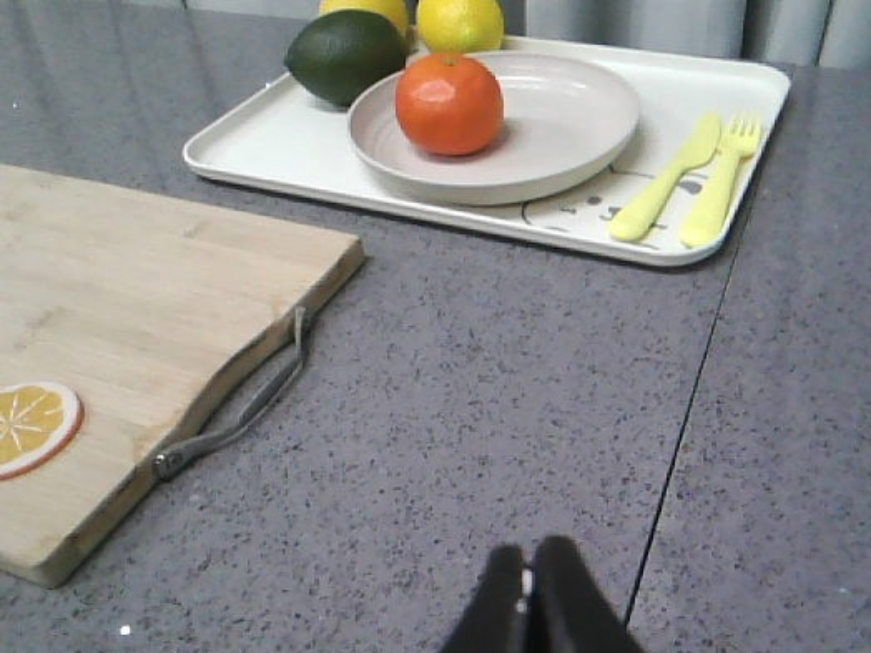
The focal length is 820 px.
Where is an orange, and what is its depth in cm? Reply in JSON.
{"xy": [449, 95], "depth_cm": 51.6}
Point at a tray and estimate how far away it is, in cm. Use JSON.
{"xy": [256, 148], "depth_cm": 58.3}
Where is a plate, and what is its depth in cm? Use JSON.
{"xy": [570, 120], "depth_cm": 59.5}
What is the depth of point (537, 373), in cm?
40.4
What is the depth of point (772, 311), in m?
0.431
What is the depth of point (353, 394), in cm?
39.9
